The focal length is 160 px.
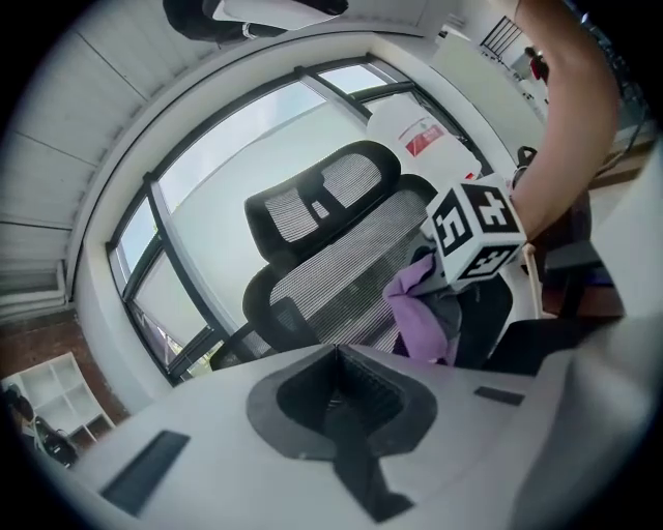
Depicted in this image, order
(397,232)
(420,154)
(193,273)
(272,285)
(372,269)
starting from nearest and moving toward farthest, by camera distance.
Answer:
(272,285) → (372,269) → (397,232) → (420,154) → (193,273)

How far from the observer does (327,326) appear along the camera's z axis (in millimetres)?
253

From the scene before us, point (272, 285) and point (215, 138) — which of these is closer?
point (272, 285)

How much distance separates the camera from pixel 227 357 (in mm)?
514

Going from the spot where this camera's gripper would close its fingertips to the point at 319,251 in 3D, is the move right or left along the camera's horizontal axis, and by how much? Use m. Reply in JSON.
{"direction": "left", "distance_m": 0.035}

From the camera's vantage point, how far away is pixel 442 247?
151mm

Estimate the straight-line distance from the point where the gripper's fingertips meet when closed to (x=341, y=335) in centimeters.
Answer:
15.4

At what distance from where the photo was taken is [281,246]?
26.4cm

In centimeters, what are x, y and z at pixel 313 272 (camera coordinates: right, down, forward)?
(-3.7, 1.4, 28.9)

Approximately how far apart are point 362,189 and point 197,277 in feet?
3.87

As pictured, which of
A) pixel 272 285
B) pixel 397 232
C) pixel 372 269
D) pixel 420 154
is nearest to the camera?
pixel 272 285

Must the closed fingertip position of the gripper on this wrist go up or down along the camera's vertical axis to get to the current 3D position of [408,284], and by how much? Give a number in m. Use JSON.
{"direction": "up", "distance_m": 0.023}

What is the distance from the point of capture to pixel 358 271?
299 mm

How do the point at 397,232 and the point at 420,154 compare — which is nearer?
the point at 397,232

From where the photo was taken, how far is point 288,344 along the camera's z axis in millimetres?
226

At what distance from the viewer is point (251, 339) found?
532 mm

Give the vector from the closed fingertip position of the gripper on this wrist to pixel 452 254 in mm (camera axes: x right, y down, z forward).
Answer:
(112, -64, 25)

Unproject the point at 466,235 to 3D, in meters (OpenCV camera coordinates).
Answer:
(0.117, -0.026, 0.111)

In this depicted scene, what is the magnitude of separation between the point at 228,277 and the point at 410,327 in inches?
43.41

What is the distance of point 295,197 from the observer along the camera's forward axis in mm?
327

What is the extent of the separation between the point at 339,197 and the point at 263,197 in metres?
0.17

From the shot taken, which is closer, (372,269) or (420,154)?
(372,269)

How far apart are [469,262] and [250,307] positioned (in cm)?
30.1

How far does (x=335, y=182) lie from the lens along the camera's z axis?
0.34 m

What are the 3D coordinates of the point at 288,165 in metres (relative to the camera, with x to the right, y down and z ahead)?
(-0.304, -0.686, 0.940)

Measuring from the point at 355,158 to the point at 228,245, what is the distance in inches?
38.52

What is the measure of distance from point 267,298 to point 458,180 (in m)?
0.30
